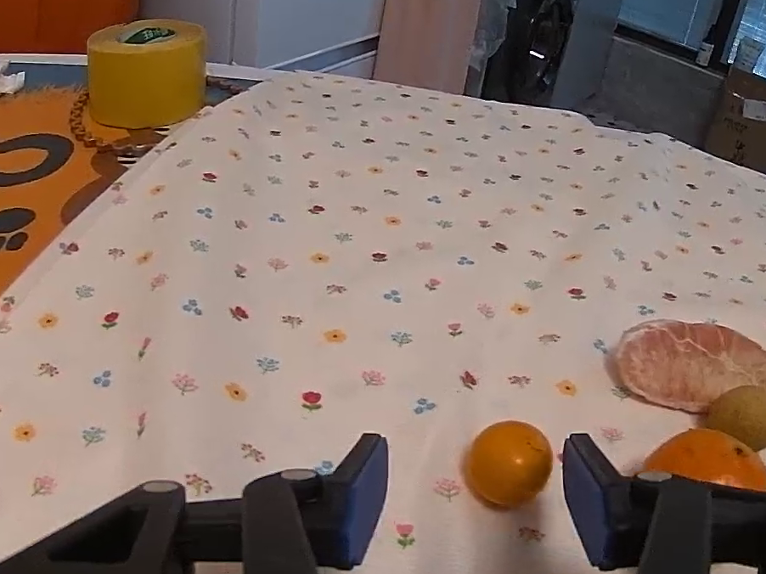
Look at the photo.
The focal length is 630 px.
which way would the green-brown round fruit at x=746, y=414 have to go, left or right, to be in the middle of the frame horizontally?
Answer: left
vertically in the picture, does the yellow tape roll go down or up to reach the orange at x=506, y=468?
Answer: down
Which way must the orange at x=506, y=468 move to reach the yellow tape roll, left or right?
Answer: left
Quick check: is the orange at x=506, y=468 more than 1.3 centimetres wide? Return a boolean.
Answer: true
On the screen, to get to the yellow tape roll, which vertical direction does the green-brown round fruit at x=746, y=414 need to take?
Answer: up
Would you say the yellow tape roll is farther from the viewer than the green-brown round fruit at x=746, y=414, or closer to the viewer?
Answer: farther
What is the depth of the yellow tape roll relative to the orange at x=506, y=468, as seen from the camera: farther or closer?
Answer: farther
